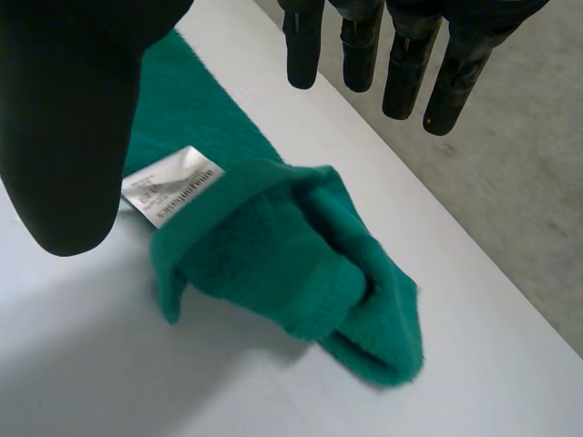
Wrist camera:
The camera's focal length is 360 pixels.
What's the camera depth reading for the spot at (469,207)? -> Roughly 63.2 cm from the viewpoint.
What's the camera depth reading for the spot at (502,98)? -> The spot at (502,98) sits about 57.3 cm away.
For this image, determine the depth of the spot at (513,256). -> Depth: 60.9 cm.
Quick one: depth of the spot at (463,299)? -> I'd estimate 45.9 cm.
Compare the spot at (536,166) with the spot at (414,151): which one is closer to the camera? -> That's the spot at (536,166).
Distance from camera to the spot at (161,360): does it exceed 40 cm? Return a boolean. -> False
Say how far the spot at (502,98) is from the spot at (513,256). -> Somewhere around 26.4 cm.
